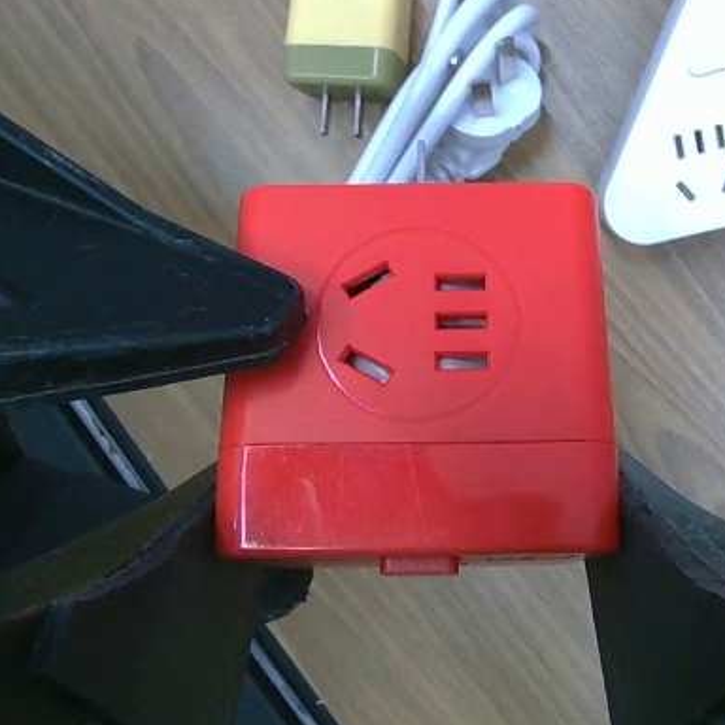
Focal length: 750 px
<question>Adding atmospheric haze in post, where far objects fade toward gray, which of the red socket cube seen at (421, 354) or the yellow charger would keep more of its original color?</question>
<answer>The red socket cube</answer>
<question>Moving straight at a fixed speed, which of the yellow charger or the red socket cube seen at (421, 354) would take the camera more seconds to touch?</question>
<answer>The yellow charger</answer>
